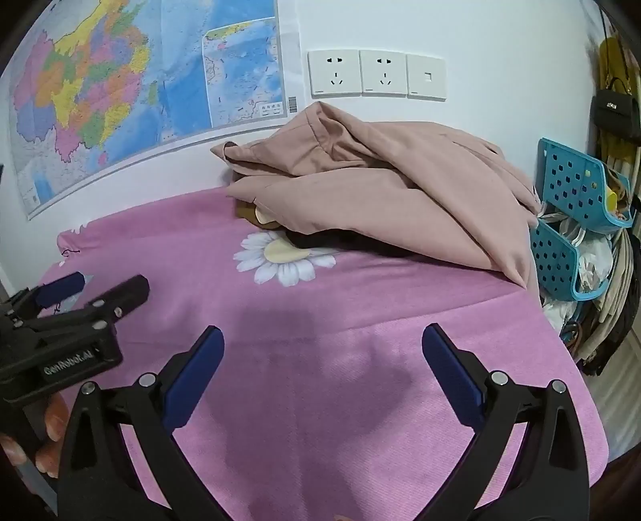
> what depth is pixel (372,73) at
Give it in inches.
The camera is 15 inches from pixel (372,73).
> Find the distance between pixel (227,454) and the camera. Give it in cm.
Somewhere near 13 centimeters.
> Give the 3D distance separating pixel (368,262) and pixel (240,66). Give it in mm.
406 millimeters
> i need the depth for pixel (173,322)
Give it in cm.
Close to 24 centimeters.
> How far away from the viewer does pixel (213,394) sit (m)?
That's 0.17 meters.
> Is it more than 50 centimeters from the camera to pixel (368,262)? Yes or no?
no
